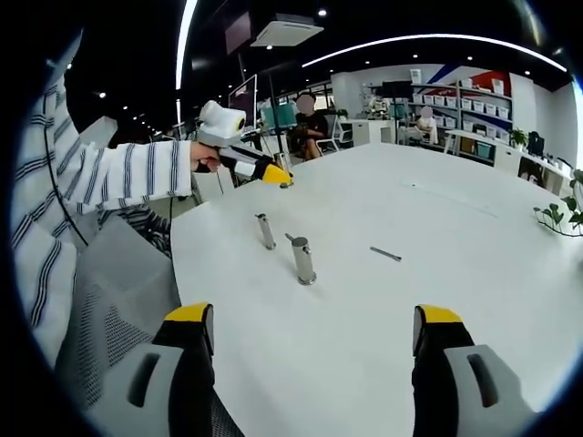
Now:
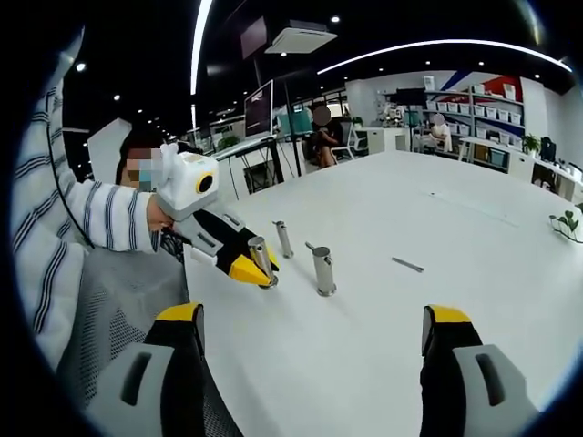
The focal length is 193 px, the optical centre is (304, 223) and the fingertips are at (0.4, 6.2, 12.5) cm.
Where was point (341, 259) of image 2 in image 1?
[321, 248]
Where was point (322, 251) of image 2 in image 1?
[301, 241]
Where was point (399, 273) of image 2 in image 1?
[377, 262]
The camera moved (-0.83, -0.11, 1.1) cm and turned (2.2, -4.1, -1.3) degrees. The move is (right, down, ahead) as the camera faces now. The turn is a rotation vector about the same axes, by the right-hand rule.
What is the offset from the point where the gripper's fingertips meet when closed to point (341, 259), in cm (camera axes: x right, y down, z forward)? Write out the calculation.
In image 1: (321, 248)
Lens distortion: small
With the camera's turn undone = (321, 248) rotated by (-2.2, 4.1, 1.3) degrees = (335, 256)
Parallax in x = 335 - 341 = -6 px, too small to triangulate
Depth by eye ≈ 29.2 cm
Right of the camera ≈ 5.7 cm
Down from the camera ≈ 5.6 cm
Offset = (right, down, depth) - fingertips = (5.7, 5.6, 29.2) - (0.4, 6.2, 12.5) = (5.3, -0.6, 16.7) cm
Between the fingers? no
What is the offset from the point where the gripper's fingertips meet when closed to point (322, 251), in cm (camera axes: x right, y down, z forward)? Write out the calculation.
In image 1: (301, 241)
Lens distortion: small
With the camera's turn undone = (301, 241) rotated by (-2.2, 4.1, 1.3) degrees = (314, 249)
Parallax in x = 314 - 322 = -8 px, too small to triangulate
Depth by eye ≈ 21.0 cm
Right of the camera ≈ 2.0 cm
Down from the camera ≈ 3.2 cm
Offset = (right, down, depth) - fingertips = (2.0, 3.2, 21.0) - (0.4, 6.2, 12.5) = (1.6, -3.0, 8.5) cm
Between the fingers? no
